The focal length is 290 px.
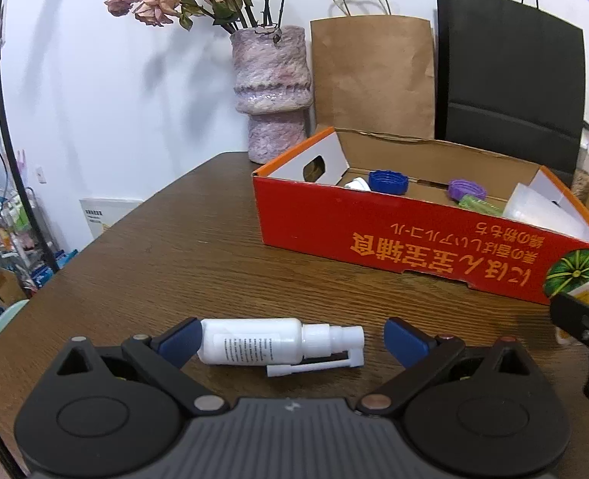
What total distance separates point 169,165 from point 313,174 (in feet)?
1.722

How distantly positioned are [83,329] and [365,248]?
0.253 metres

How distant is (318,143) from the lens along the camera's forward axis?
35.0 cm

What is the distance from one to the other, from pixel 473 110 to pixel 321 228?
31.4 cm

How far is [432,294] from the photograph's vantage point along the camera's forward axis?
20.5 centimetres

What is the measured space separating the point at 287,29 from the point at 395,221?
0.360 metres

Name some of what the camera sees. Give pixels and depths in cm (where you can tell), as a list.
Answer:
- white spray bottle [257, 347]: 14.7 cm
- table [181, 254]: 27.4 cm
- purple cap [467, 189]

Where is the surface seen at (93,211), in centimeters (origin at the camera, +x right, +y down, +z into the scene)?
(-79.4, -11.9, 92.2)

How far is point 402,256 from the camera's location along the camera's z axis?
21.6 cm

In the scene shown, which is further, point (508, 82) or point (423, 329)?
point (508, 82)

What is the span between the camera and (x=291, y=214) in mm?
240

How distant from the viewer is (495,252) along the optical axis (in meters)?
0.176

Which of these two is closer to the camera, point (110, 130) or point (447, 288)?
point (447, 288)

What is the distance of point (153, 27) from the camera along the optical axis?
1.622ft

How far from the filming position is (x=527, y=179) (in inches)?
12.07

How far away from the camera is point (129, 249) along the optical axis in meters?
0.288

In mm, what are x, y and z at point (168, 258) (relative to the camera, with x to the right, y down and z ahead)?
(-127, 19, 268)

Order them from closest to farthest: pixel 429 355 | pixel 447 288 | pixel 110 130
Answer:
pixel 429 355, pixel 447 288, pixel 110 130
